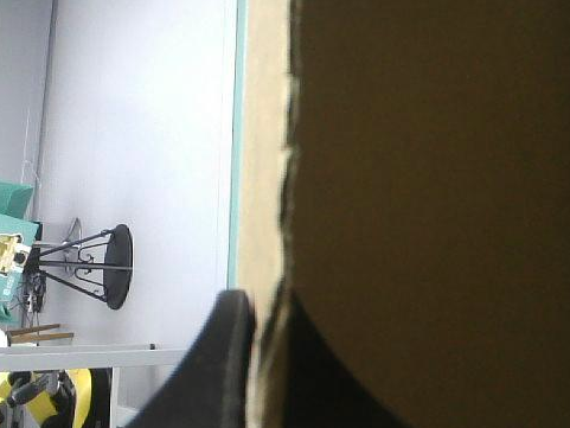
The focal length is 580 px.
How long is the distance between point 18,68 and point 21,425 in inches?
93.67

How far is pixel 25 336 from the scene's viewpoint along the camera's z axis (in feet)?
11.700

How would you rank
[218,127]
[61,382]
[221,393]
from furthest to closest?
[61,382] > [218,127] > [221,393]

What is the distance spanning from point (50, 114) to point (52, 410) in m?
2.027

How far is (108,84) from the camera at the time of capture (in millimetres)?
3334

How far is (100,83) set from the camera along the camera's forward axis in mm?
3431

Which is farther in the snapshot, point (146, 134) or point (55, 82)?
point (55, 82)

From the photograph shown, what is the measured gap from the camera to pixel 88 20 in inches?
144.00

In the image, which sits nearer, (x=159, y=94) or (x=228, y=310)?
(x=228, y=310)

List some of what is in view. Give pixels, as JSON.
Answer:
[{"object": "board", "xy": [448, 160]}]

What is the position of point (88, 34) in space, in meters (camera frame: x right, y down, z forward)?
(-1.256, -1.145, 3.640)

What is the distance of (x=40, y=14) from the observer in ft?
13.233

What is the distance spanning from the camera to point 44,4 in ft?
13.262

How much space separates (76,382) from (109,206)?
3.182 ft

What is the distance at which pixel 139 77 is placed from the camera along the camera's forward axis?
3.023m

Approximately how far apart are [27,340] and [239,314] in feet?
12.703

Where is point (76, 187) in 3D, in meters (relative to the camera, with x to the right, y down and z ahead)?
(-1.322, -0.165, 3.655)

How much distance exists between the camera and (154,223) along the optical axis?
2.805 meters
